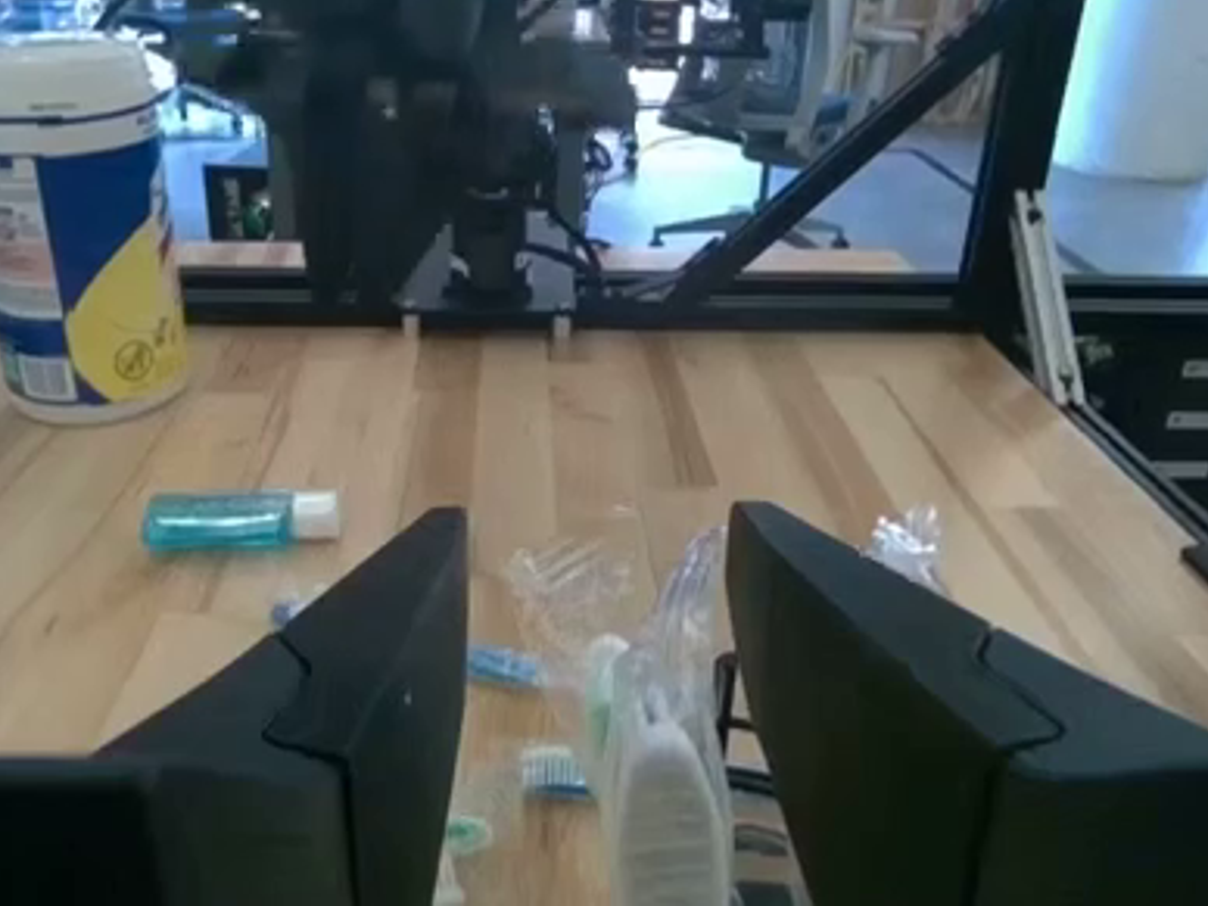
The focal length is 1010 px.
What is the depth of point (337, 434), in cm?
58.9
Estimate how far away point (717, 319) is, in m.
0.732
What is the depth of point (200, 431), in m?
0.587
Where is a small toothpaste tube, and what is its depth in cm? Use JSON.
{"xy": [256, 518], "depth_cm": 47.7}
